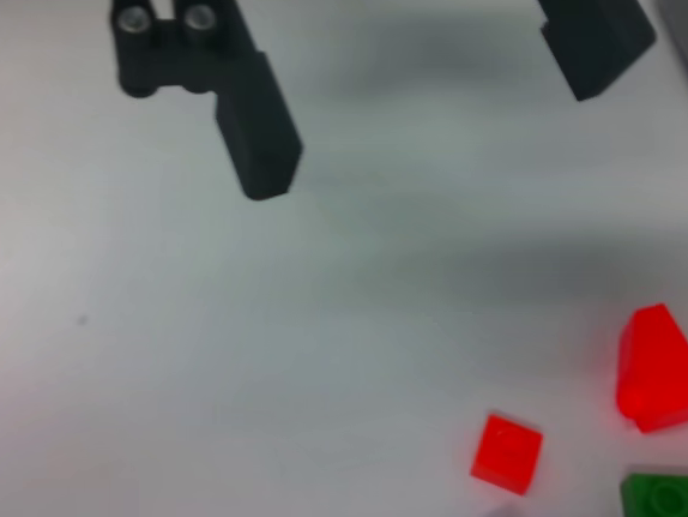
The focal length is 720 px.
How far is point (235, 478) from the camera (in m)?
0.202
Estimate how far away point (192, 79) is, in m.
0.146
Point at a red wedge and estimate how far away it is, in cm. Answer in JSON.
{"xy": [663, 371], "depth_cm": 20.2}
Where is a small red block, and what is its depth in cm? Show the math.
Pixel: (506, 455)
Opposite edges: (496, 484), (519, 424)
Size in the image = √((519 − 496)² + (484 − 424)²) = 64 px
Physical size ≈ 1.8 cm
Depth = focal length × physical size ÷ size in the image = 720 × 1.8 ÷ 64 = 20.2 cm
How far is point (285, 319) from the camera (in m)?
0.232
